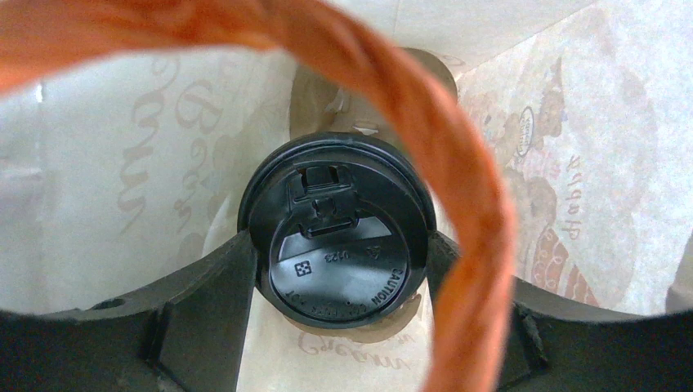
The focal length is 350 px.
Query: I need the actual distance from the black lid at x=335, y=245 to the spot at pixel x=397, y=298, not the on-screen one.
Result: 35 millimeters
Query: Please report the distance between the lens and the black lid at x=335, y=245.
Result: Looks like 141 millimeters.
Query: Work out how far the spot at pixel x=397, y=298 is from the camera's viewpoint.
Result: It's roughly 148 millimeters from the lens.
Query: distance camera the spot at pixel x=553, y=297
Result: Looks like 79 millimeters.
